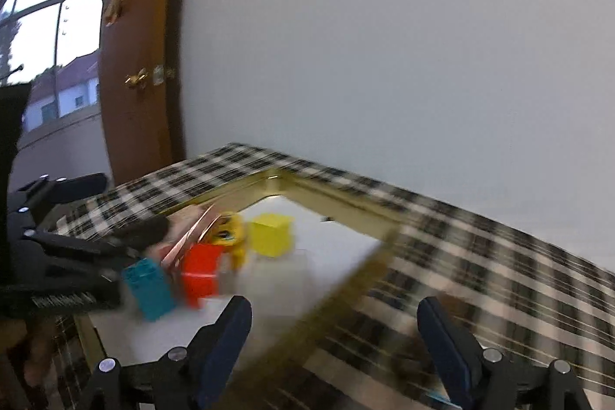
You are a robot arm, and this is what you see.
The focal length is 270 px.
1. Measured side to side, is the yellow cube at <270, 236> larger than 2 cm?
Yes.
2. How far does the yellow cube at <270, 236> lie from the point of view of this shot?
About 22.3 cm.
